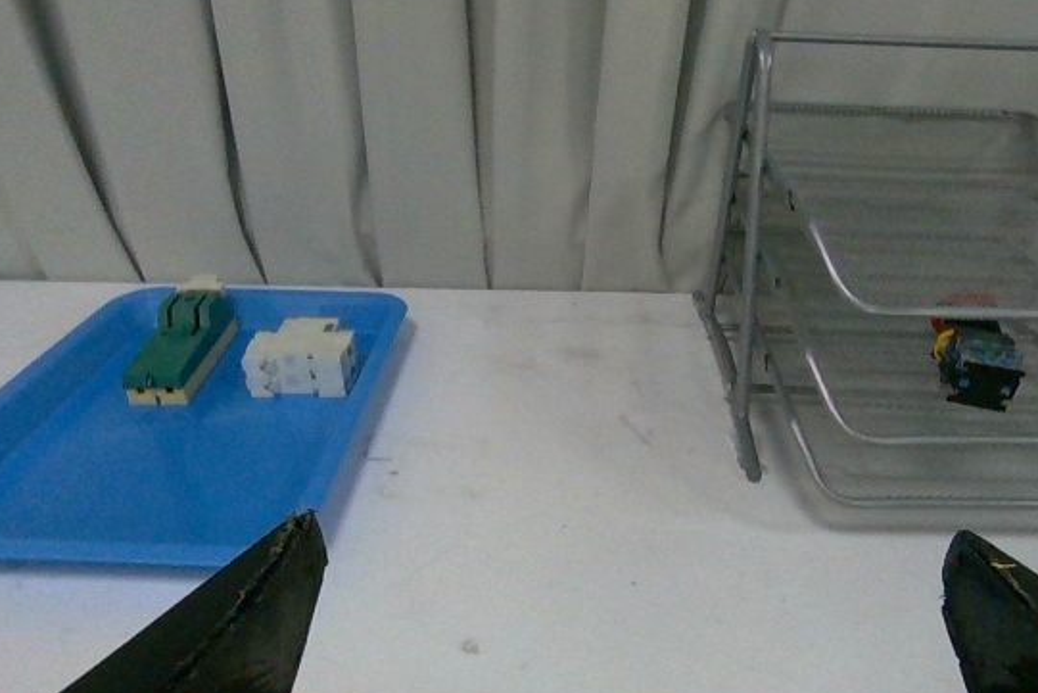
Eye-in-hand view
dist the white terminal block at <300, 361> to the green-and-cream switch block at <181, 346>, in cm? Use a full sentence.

The straight-line distance between the white terminal block at <300, 361> and the green-and-cream switch block at <181, 346> is 10.4 centimeters.

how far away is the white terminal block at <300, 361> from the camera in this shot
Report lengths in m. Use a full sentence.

The white terminal block at <300, 361> sits 0.566 meters from the camera.

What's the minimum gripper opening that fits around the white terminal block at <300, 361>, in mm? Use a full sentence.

Side to side, the width of the white terminal block at <300, 361> is about 83 millimeters.

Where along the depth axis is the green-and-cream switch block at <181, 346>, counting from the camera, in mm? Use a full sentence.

The green-and-cream switch block at <181, 346> is at a depth of 590 millimeters.

